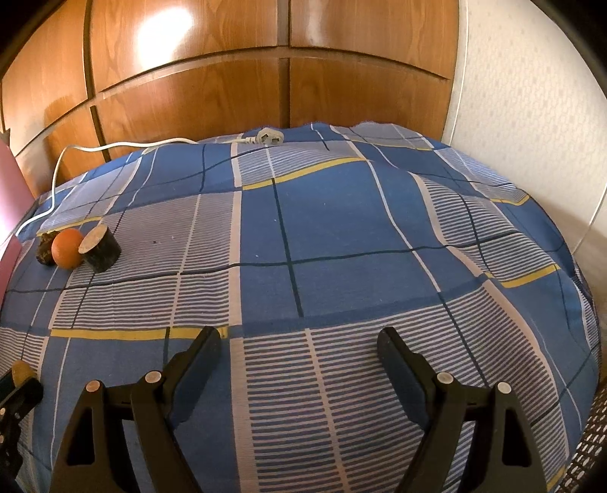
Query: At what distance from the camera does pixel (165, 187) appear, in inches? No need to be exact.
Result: It's about 9 in away.
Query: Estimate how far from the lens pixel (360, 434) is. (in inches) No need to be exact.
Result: The depth is 3 in.
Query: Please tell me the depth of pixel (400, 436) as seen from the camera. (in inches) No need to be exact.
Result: 3 in from the camera.
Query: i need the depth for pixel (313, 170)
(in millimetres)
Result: Its depth is about 210 mm.
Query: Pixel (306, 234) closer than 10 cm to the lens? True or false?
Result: false
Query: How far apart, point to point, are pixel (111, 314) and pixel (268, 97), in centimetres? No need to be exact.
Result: It's about 40 cm.
